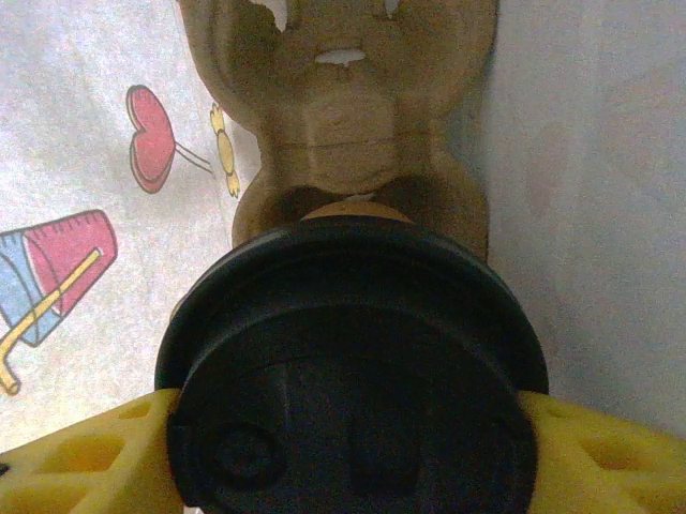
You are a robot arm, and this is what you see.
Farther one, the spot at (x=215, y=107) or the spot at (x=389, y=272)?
the spot at (x=215, y=107)

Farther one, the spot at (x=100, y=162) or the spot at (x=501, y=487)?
the spot at (x=100, y=162)

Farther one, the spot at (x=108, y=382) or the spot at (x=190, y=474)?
the spot at (x=108, y=382)

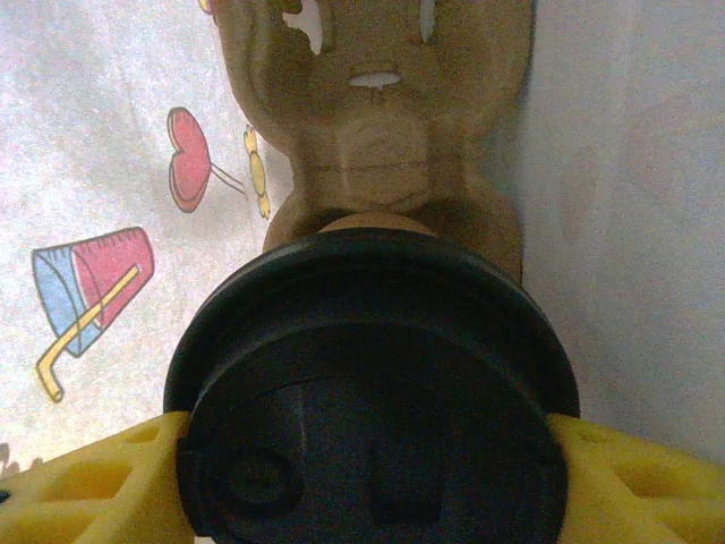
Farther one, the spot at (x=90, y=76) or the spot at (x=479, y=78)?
the spot at (x=479, y=78)

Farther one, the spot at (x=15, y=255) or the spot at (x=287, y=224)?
the spot at (x=287, y=224)

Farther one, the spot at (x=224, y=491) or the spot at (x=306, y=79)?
the spot at (x=306, y=79)

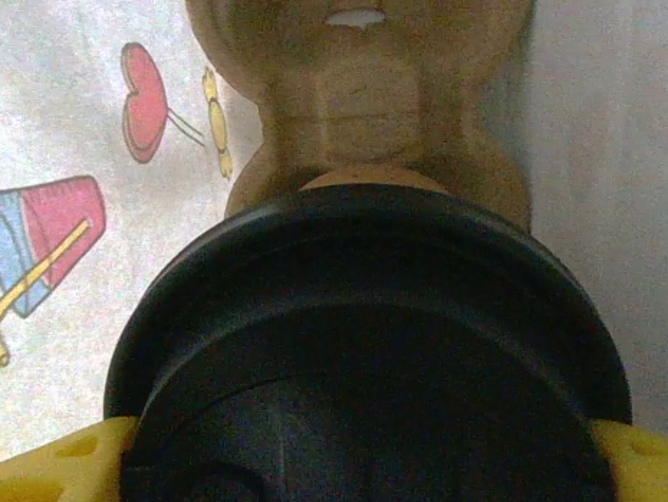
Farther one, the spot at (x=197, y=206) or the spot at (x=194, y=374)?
the spot at (x=197, y=206)

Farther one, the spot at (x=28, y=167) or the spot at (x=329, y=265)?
the spot at (x=28, y=167)

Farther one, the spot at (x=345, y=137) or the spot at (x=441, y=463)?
the spot at (x=345, y=137)

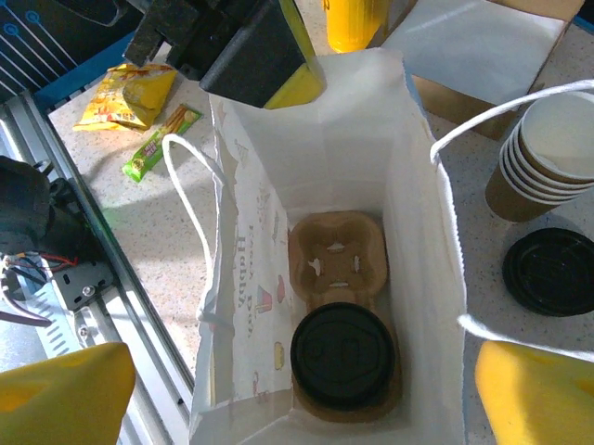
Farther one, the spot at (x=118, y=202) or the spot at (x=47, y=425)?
the spot at (x=118, y=202)

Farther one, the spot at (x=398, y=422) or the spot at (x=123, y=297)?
the spot at (x=123, y=297)

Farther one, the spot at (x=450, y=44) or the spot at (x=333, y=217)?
the spot at (x=450, y=44)

